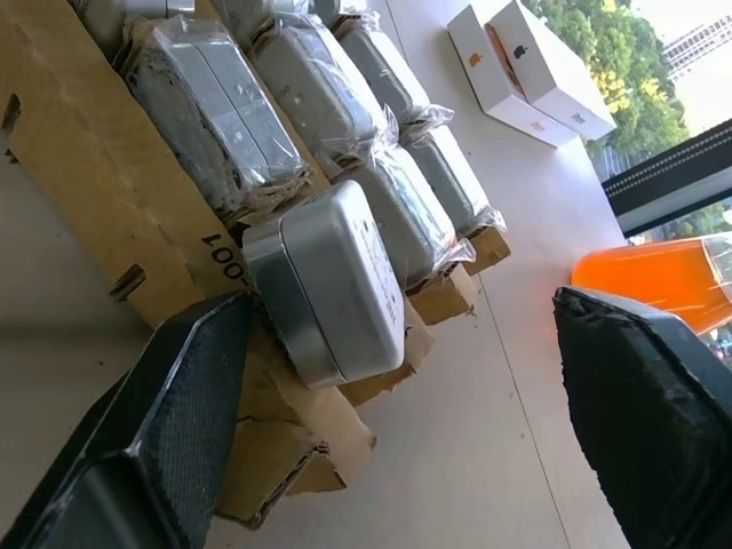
The depth at the point at (374, 394) is 0.13 m.
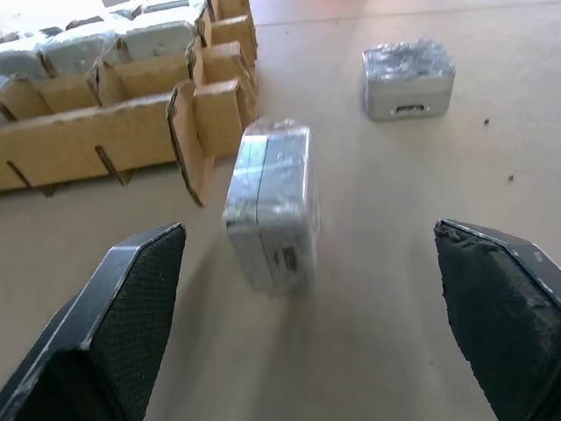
The depth at the point at (421, 201) is 0.13 m.
